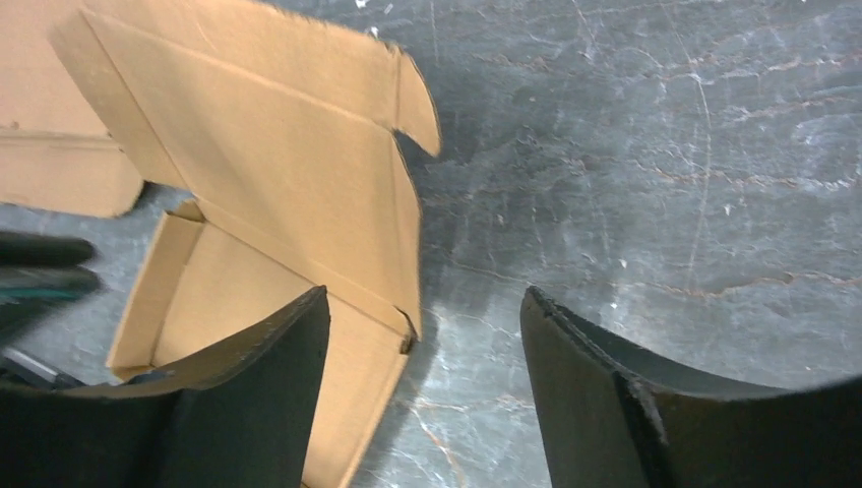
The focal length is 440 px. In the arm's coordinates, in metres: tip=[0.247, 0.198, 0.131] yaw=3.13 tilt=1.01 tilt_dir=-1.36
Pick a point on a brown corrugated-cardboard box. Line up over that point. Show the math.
Brown corrugated-cardboard box: pixel (273, 97)
Spot straight below the gripper: (494, 288)
Offset right in the picture ≈ -0.065 m
Offset up in the picture ≈ 0.079 m
Picture right, in the arm's axes = (cos(yaw), sin(yaw)) = (cos(3.13), sin(3.13)) = (-1.000, 0.012)
Picture up, in the arm's axes = (-sin(yaw), cos(yaw)) = (-0.012, -1.000)
Move = offset right * picture right + offset up * picture up = -0.065 * (-1.000, 0.012) + 0.079 * (-0.012, -1.000) = (0.064, -0.080) m
New position = tip + move = (0.247, 0.198) + (0.064, -0.080) = (0.311, 0.118) m
Length of the move = sqrt(0.064^2 + (-0.080)^2) = 0.102 m
Lined up before the move (within 0.02 m)? 0.102 >= 0.02, so no
